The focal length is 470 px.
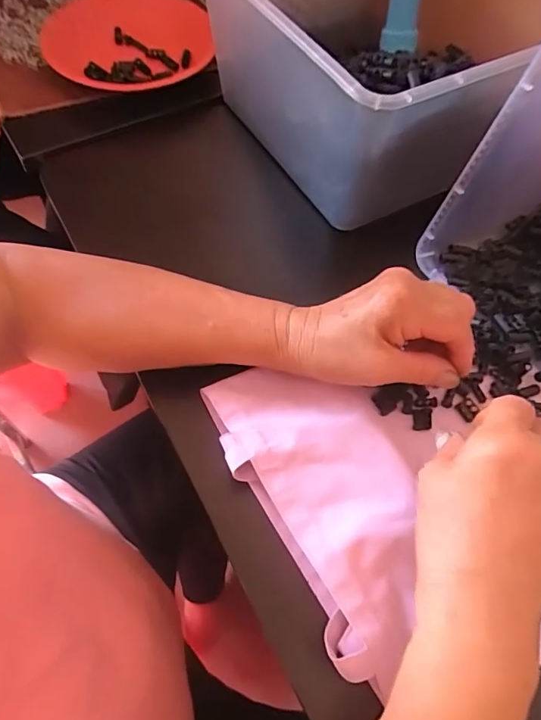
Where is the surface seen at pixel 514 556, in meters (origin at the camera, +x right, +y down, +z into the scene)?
(0.112, 0.093, 0.222)

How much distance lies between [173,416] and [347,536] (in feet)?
0.50

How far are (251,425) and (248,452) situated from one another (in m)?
0.02

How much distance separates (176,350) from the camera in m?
0.34

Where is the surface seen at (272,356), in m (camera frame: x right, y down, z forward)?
(0.000, -0.001, 0.334)

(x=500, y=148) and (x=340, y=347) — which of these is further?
(x=500, y=148)

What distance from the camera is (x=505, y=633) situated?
0.21 m

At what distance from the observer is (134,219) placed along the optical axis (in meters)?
0.52

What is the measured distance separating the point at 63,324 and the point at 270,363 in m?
0.15

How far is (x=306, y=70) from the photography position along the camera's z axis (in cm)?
36.3

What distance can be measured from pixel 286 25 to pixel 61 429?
1056mm

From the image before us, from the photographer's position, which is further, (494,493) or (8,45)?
(8,45)

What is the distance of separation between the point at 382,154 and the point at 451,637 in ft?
1.10

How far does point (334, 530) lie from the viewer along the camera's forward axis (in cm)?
29.6

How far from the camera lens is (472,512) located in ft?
0.76

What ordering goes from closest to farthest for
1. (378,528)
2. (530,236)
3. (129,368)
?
(378,528) → (129,368) → (530,236)

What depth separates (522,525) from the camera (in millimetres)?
225

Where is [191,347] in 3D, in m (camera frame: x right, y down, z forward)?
(-0.058, -0.007, 0.334)

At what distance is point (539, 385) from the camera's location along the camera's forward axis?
0.38m

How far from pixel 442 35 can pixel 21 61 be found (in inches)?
18.98

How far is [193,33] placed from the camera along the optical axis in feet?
1.89

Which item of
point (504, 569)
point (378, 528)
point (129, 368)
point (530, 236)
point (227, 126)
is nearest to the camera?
point (504, 569)

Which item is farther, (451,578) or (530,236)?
(530,236)
